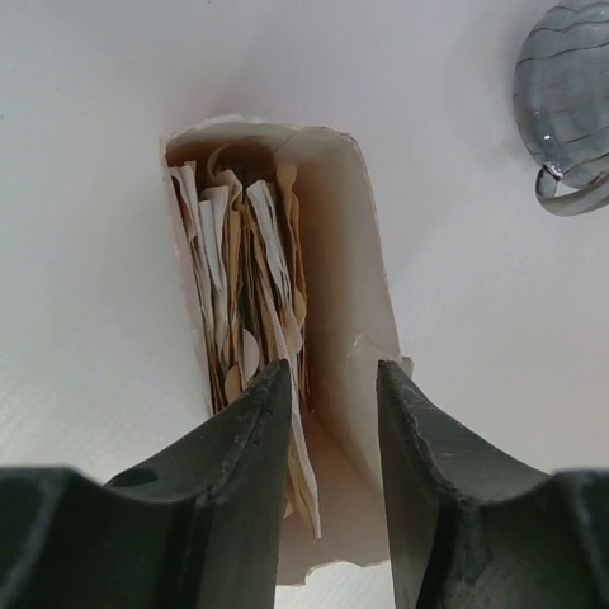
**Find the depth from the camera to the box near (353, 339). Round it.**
18cm.

